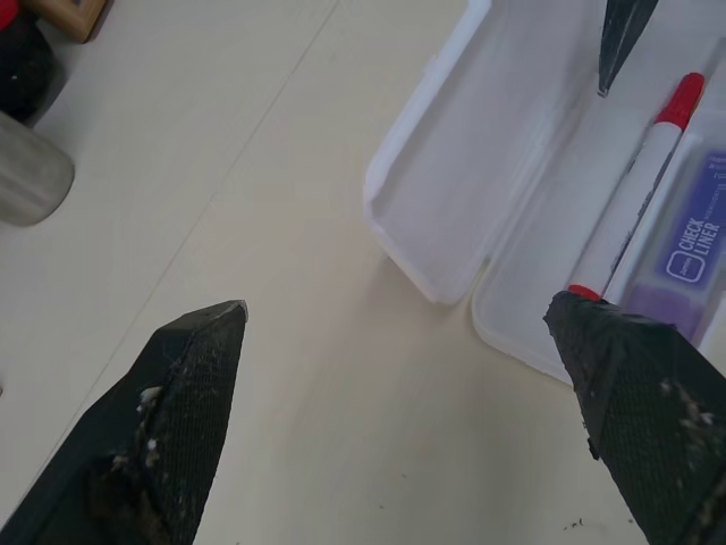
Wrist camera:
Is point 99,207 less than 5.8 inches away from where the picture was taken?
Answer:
no
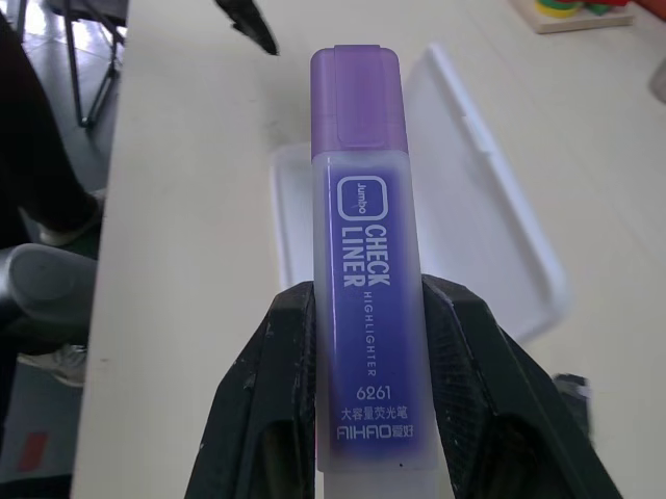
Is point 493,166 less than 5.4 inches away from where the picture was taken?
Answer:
no
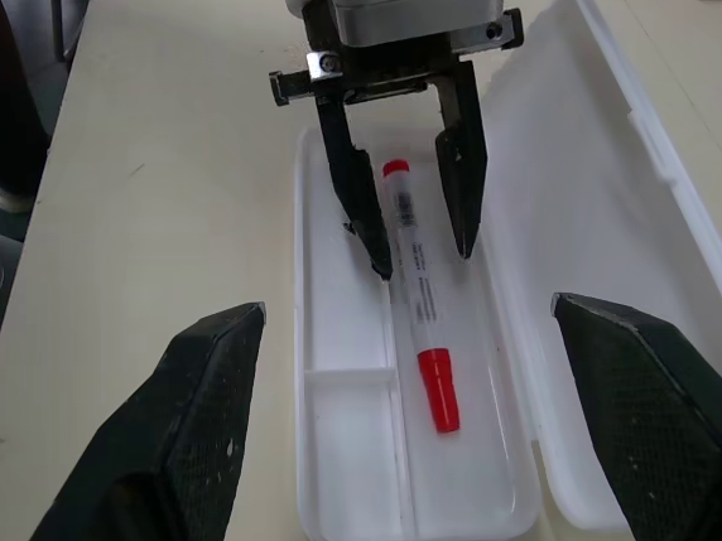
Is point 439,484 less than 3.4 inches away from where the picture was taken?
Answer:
no
